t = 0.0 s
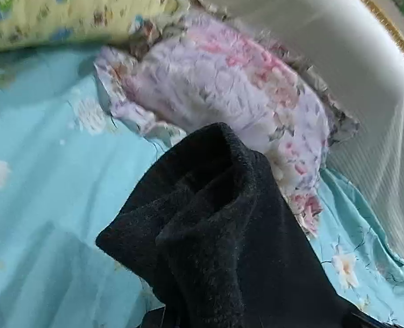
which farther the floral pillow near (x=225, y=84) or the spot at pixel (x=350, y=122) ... spot at pixel (x=350, y=122)
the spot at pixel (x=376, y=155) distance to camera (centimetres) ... 55
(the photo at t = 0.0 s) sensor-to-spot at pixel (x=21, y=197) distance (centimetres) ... 19
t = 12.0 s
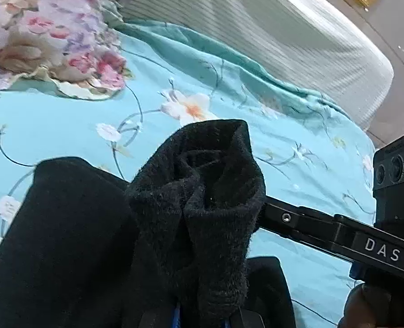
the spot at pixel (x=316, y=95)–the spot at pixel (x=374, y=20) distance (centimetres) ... 55
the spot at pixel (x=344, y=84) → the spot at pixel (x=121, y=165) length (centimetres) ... 75
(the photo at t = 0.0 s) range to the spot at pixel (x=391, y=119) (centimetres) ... 50
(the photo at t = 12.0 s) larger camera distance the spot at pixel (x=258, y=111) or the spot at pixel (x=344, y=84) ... spot at pixel (x=344, y=84)
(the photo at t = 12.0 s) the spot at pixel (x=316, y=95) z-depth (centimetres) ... 70
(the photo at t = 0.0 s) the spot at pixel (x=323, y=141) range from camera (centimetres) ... 49
